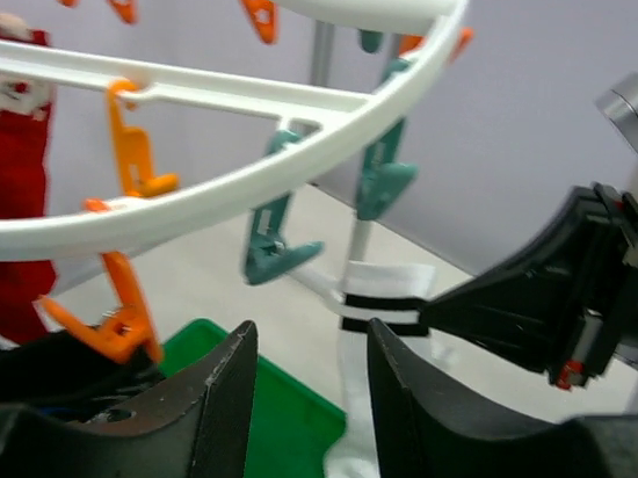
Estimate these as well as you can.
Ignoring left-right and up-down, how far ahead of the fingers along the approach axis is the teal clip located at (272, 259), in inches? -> Approx. 2 inches.
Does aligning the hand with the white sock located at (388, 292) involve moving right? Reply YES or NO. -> YES.
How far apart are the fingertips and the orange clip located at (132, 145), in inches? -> Approx. 4 inches.
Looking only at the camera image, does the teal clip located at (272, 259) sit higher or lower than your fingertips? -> Higher.
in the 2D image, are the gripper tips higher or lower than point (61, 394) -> Higher.
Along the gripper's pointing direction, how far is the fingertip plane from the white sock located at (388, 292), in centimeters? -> Approx. 11 centimeters.
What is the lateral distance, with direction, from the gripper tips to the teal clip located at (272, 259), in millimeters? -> Left: 15 millimeters.
